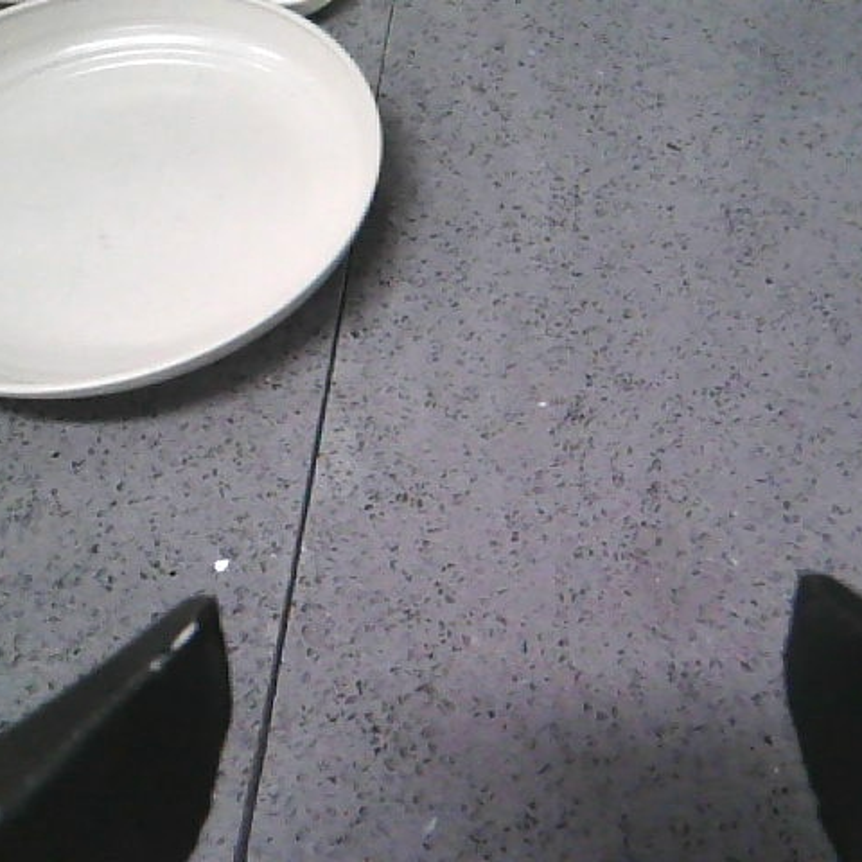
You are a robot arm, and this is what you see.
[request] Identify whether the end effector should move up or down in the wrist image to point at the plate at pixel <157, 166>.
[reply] In the picture, up.
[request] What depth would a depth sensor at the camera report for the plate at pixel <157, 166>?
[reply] It's roughly 341 millimeters from the lens.
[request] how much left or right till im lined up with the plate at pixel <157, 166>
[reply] 134 millimeters left.
